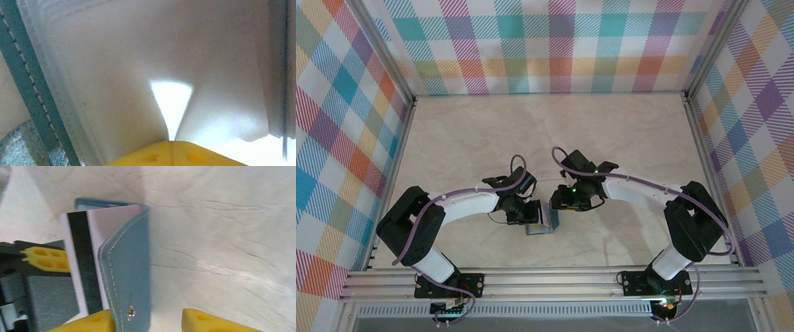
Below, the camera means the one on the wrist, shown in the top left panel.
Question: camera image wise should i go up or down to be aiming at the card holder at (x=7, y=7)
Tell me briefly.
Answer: Up from the camera's view.

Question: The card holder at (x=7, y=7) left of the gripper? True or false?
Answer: true

